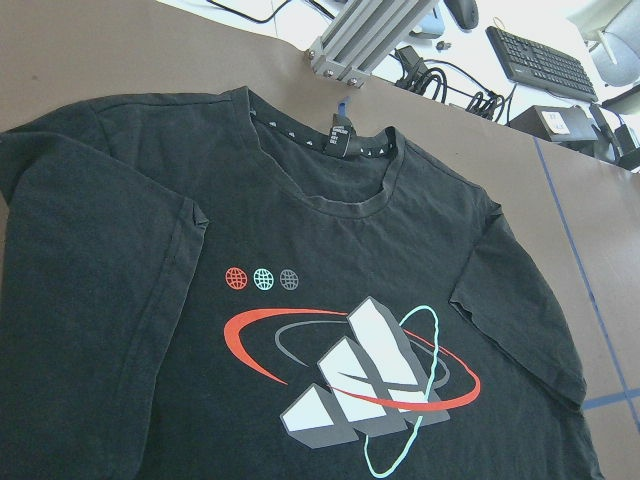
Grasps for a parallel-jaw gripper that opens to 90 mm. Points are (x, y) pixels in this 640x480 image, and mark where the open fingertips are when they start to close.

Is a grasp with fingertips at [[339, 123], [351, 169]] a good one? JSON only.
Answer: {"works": true}

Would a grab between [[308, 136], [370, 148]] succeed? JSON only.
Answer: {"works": true}

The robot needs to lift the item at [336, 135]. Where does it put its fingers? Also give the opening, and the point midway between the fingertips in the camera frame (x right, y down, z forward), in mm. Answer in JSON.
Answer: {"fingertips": [[332, 123], [348, 166]], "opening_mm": 50, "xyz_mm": [20, -100, 473]}

